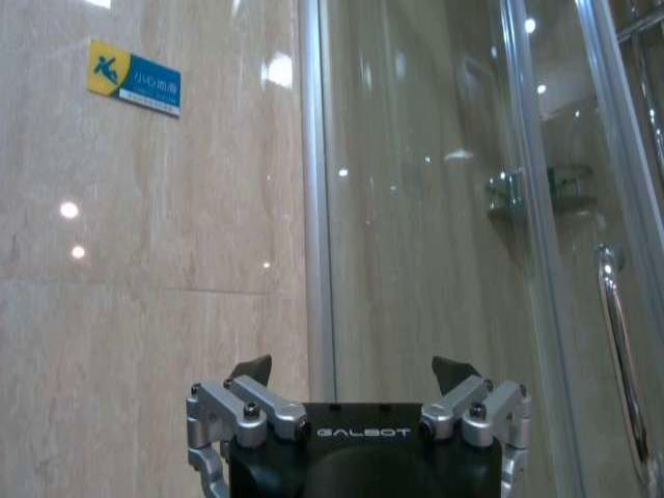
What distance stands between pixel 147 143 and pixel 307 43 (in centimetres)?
37.8

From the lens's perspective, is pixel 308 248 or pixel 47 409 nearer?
pixel 47 409

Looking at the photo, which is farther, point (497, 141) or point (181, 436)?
point (181, 436)

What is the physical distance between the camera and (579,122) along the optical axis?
327 millimetres

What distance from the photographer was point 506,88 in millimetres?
381

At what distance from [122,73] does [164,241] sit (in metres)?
0.202

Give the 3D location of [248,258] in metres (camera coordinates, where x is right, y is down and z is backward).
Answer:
(-0.148, 0.008, -0.573)

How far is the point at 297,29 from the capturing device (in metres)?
0.733

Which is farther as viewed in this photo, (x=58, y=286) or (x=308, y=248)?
(x=308, y=248)

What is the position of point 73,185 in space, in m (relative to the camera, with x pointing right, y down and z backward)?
(-0.349, -0.067, -0.444)

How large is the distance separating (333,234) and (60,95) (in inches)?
16.95

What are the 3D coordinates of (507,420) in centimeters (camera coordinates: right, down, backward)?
(7.1, 5.2, -13.9)

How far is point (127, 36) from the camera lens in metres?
0.520

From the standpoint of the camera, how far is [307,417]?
0.405 ft

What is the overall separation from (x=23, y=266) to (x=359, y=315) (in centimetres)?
44.8

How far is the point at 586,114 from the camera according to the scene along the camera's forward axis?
32.4cm

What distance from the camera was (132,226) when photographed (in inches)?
18.78

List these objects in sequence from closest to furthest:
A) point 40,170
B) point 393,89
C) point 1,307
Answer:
1. point 1,307
2. point 40,170
3. point 393,89

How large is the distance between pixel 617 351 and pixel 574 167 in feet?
0.436

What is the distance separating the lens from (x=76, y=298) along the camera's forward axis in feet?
1.393

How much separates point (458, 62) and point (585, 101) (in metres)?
0.181

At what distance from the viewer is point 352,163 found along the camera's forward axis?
0.624 m

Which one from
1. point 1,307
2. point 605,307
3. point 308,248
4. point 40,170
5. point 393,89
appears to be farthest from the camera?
point 308,248
